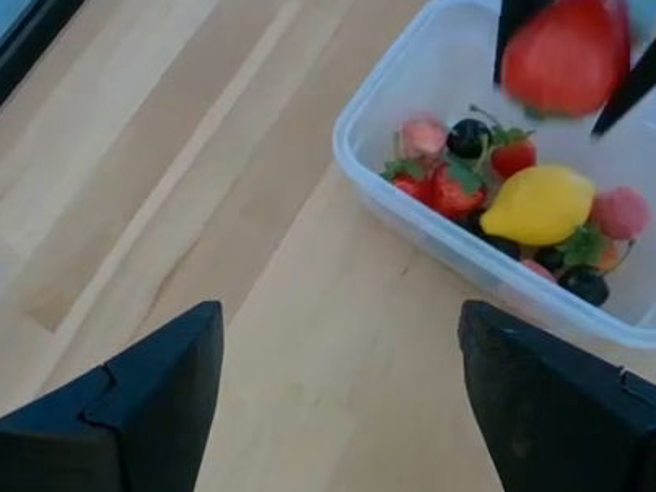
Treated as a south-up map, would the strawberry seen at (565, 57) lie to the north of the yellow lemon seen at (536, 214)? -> no
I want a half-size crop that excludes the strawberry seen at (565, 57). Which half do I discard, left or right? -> right
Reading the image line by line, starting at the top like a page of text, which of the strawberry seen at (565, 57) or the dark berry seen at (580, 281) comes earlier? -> the strawberry
